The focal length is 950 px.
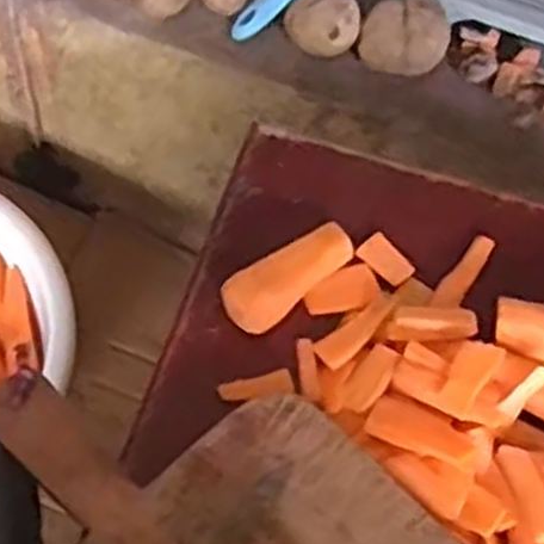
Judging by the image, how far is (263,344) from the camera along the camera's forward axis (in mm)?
569

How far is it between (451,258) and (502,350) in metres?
0.084

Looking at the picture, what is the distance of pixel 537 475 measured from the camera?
514 millimetres

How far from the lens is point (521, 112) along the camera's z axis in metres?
0.774

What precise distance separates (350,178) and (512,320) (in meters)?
0.145

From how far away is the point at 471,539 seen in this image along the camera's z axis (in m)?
0.513

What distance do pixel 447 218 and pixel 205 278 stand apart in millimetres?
161

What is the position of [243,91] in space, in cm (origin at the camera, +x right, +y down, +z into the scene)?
(-2.4, -15.4, 81.6)

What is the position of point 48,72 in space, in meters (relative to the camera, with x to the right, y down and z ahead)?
(-0.209, -0.187, 0.893)

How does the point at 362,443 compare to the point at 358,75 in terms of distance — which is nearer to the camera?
the point at 362,443

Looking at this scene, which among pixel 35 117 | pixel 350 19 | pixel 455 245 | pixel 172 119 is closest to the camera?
pixel 455 245

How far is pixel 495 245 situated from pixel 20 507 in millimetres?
328

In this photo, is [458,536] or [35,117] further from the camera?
[35,117]

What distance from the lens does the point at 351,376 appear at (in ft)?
1.809

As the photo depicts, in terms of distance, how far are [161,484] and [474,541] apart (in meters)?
0.171

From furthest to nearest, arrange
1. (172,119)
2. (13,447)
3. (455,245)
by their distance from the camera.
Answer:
(172,119) > (455,245) > (13,447)

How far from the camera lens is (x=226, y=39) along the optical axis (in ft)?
2.634

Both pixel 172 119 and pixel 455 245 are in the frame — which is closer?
pixel 455 245

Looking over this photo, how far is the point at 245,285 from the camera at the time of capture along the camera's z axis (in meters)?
0.563

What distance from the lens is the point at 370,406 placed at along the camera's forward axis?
537 millimetres

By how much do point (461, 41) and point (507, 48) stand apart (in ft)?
0.127

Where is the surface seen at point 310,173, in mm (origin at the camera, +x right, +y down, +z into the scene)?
(26, -65, 628)

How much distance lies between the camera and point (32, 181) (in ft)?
3.465
